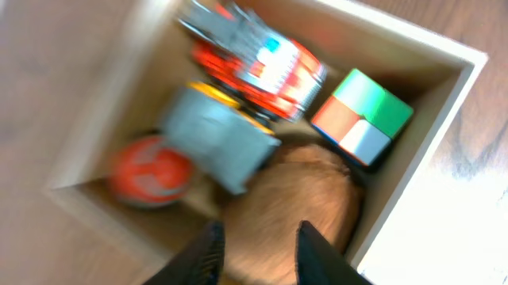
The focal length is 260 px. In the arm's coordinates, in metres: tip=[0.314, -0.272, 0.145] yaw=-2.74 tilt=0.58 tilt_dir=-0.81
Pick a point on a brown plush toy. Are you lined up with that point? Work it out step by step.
Brown plush toy: pixel (304, 189)
Where the gripper would land: (279, 205)
Gap right in the picture ~ 0.015 m
Gap up in the picture ~ 0.011 m
Picture right, in the arm's axes = (cos(yaw), sin(yaw)) = (cos(-2.74), sin(-2.74)) = (-0.920, -0.391)
Picture up, in the arm's axes = (-sin(yaw), cos(yaw)) = (0.391, -0.920)
Move = gap right * picture right + gap up * picture up = 0.015 * (-0.920, -0.391) + 0.011 * (0.391, -0.920) = (-0.009, -0.016) m
Target = tip + move = (0.314, -0.272) + (-0.009, -0.016) = (0.305, -0.288) m
Length of the move = sqrt((-0.009)**2 + (-0.016)**2) = 0.018 m
Lined up (within 0.02 m)? 0.018 < 0.02, so yes
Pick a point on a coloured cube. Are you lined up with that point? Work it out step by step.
Coloured cube: pixel (360, 119)
Where the gripper would land: (279, 205)
Gap right in the picture ~ 0.055 m
Gap up in the picture ~ 0.059 m
Picture right, in the arm's axes = (cos(yaw), sin(yaw)) = (cos(-2.74), sin(-2.74)) = (-0.920, -0.391)
Picture up, in the arm's axes = (-sin(yaw), cos(yaw)) = (0.391, -0.920)
Move = gap right * picture right + gap up * picture up = 0.055 * (-0.920, -0.391) + 0.059 * (0.391, -0.920) = (-0.028, -0.076) m
Target = tip + move = (0.314, -0.272) + (-0.028, -0.076) = (0.286, -0.348) m
Length of the move = sqrt((-0.028)**2 + (-0.076)**2) = 0.081 m
Lined up (within 0.02 m)? 0.081 >= 0.02, so no
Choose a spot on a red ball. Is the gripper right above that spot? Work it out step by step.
Red ball: pixel (152, 173)
Where the gripper would land: (279, 205)
Gap right in the picture ~ -0.092 m
Gap up in the picture ~ 0.018 m
Picture right, in the arm's axes = (cos(yaw), sin(yaw)) = (cos(-2.74), sin(-2.74)) = (-0.920, -0.391)
Picture up, in the arm's axes = (-sin(yaw), cos(yaw)) = (0.391, -0.920)
Move = gap right * picture right + gap up * picture up = -0.092 * (-0.920, -0.391) + 0.018 * (0.391, -0.920) = (0.092, 0.019) m
Target = tip + move = (0.314, -0.272) + (0.092, 0.019) = (0.406, -0.253) m
Length of the move = sqrt(0.092**2 + 0.019**2) = 0.094 m
Lined up (within 0.02 m)? 0.094 >= 0.02, so no
